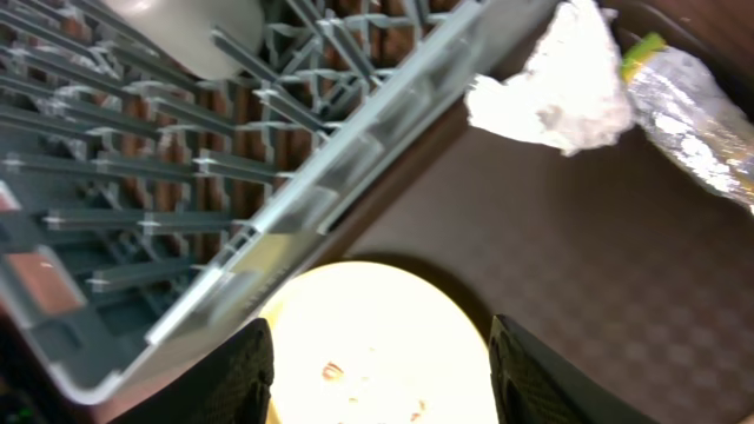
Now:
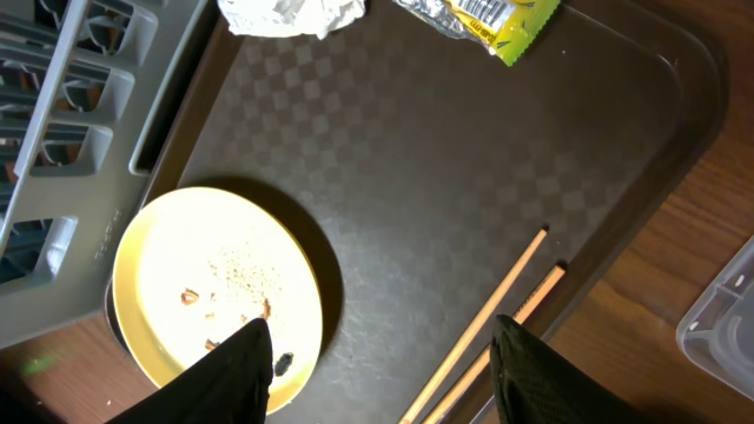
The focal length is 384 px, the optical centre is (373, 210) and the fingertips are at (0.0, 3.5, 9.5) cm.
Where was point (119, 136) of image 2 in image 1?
[336, 199]
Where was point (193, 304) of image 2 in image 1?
[334, 381]
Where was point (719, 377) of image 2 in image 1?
out of view
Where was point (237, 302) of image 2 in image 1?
[391, 393]
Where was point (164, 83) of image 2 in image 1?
[391, 156]
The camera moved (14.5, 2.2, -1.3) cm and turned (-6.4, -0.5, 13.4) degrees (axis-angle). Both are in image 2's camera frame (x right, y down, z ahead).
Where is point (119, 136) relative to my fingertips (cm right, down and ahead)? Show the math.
In image 1: (336, 199)
Lens distortion: small
With the camera's turn undone = (336, 199) rotated by (6.4, 0.5, -13.4) degrees = (332, 165)
Parallax in x = 332 − 119 = 213 px
Pixels from centre = 332 − 373 = -41 px
Depth = (focal length × move right − pixels from centre × move ahead) ÷ parallax = (384 × 14.5 − (-41) × (-1.3)) ÷ 213 = (5568 − 53.3) ÷ 213 = 5514.7 ÷ 213 = 25.9 cm
Right of the camera ≈ -17.4 cm
Down from the camera ≈ -5.1 cm
From the fingertips = (right, down, depth) − fingertips = (-17.4, -5.1, 25.9) − (0.0, 3.5, 9.5) = (-17.4, -8.6, 16.4) cm
If I closed now, would that point be between the fingertips? no
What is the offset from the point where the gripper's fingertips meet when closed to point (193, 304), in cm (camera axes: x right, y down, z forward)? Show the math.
In image 1: (334, 381)
Lens distortion: small
With the camera's turn undone = (334, 381) rotated by (6.4, 0.5, -13.4) degrees = (373, 336)
Parallax in x = 373 − 193 = 180 px
Pixels from centre = 373 − 373 = 0 px
Depth = (focal length × move right − pixels from centre × move ahead) ÷ parallax = (384 × 14.5 − 0 × (-1.3)) ÷ 180 = (5568 − 0) ÷ 180 = 5568 ÷ 180 = 30.9 cm
Right of the camera = (x − centre x) × depth ÷ focal length = (193 − 373) × 30.9 ÷ 384 = -14.5 cm
Down from the camera = (y − centre y) × depth ÷ focal length = (304 − 210) × 30.9 ÷ 384 = 7.6 cm
From the fingertips = (right, down, depth) − fingertips = (-14.5, 7.6, 30.9) − (0.0, 3.5, 9.5) = (-14.5, 4.1, 21.4) cm
If I closed now, would that point be between the fingertips? no
